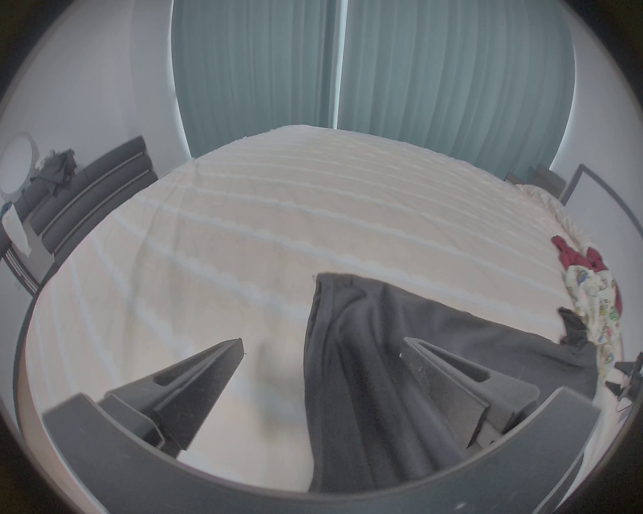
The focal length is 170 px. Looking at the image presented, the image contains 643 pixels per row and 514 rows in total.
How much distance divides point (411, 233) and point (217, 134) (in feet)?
6.198

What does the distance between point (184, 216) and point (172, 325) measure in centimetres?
19.3

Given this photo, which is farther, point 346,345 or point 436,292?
point 436,292

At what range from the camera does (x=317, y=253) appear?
198 millimetres

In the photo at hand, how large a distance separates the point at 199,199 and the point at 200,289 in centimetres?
20.9

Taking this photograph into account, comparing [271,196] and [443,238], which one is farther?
[271,196]

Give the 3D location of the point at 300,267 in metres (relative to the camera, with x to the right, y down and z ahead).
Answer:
(-0.022, 0.011, 0.184)

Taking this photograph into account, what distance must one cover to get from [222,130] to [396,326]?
1.903 meters

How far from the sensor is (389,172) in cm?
39.5

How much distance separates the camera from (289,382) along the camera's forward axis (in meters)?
0.111

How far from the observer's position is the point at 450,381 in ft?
0.152

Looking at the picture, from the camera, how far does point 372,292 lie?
0.514ft

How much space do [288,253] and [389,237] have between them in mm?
134

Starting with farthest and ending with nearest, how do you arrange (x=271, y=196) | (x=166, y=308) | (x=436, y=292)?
(x=271, y=196) → (x=436, y=292) → (x=166, y=308)

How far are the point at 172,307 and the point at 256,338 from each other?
9.9 centimetres

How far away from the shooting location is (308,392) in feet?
0.335

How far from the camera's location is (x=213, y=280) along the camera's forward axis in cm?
16.5

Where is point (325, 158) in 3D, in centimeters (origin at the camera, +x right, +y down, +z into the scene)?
(1.1, -26.8, 43.4)

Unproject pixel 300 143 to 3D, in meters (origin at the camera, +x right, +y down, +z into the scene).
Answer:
(-0.071, -0.400, 0.545)

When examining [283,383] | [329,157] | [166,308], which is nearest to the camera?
[283,383]

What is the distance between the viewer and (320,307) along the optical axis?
0.480 ft

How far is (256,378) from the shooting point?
0.110m

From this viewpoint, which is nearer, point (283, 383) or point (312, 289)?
point (283, 383)
